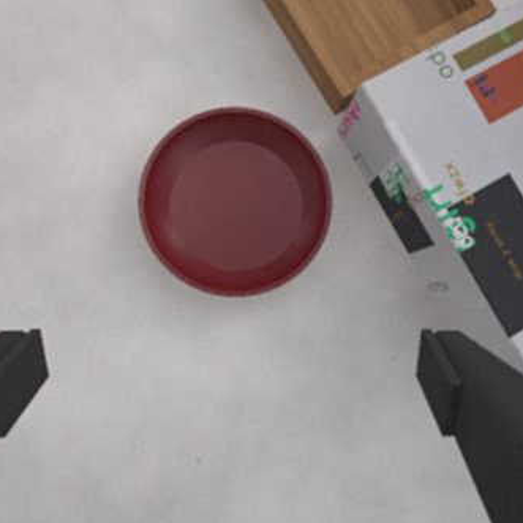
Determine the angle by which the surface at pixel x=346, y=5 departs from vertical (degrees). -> about 90°
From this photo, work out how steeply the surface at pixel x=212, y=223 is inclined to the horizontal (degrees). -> about 0°
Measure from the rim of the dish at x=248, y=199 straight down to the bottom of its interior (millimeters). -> about 10 mm
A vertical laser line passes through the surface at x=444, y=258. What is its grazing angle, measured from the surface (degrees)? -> about 0°
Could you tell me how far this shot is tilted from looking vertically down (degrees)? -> about 6°
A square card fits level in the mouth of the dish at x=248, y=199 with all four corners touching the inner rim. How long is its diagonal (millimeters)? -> about 73 mm
